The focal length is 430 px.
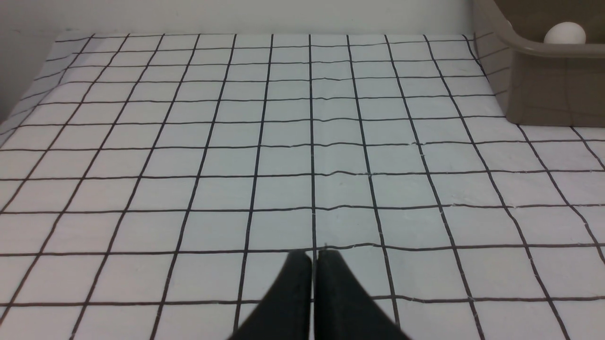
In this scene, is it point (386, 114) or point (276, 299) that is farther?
point (386, 114)

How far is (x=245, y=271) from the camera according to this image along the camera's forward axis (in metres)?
0.268

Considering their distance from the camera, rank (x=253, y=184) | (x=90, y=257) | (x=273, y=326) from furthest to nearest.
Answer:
(x=253, y=184) > (x=90, y=257) > (x=273, y=326)

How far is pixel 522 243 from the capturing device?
0.282 metres

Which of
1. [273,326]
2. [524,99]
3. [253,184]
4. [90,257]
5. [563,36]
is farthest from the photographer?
[563,36]

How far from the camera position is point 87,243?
28.4 cm

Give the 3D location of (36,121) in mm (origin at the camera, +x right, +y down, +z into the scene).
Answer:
(-243, -49, 389)

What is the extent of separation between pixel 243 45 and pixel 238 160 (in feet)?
0.683

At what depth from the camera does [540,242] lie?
0.282 meters

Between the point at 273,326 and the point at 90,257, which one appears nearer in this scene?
the point at 273,326

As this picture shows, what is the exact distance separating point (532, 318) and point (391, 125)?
0.195m

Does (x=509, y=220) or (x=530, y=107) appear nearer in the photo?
(x=509, y=220)

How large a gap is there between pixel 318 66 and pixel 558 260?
295mm

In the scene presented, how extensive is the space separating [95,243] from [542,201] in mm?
313

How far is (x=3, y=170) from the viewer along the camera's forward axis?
340mm

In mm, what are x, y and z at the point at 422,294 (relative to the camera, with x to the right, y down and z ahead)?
(70, 71, 255)

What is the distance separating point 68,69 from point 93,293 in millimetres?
302

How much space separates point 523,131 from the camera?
0.373 meters

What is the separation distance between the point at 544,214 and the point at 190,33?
43.0 cm

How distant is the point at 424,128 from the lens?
37.8 cm

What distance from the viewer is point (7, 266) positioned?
270 mm

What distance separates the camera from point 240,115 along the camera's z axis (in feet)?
1.298

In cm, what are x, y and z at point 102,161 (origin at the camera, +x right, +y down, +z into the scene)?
(-16.4, -1.1, 34.7)
